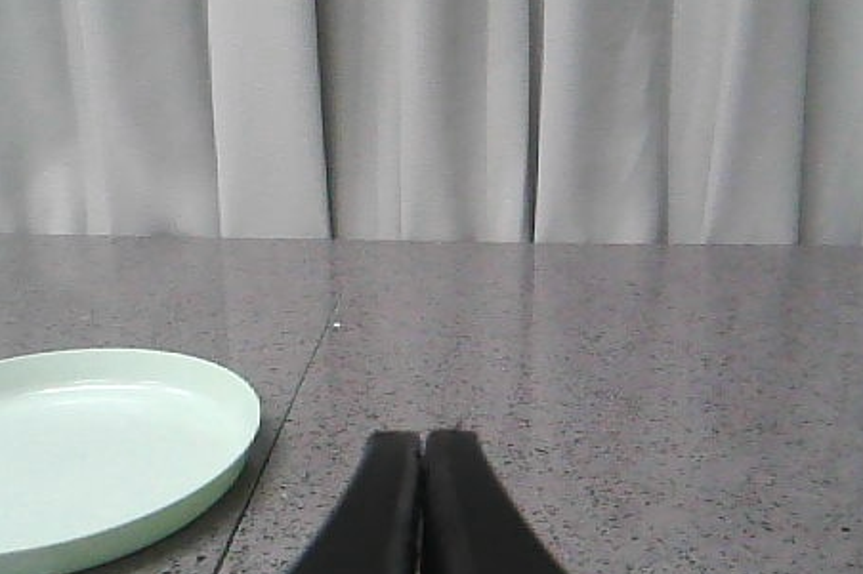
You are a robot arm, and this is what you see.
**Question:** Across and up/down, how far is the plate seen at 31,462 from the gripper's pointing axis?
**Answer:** 6.8in left, then 6.6in down.

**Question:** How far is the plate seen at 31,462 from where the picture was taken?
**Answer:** 16.8in.

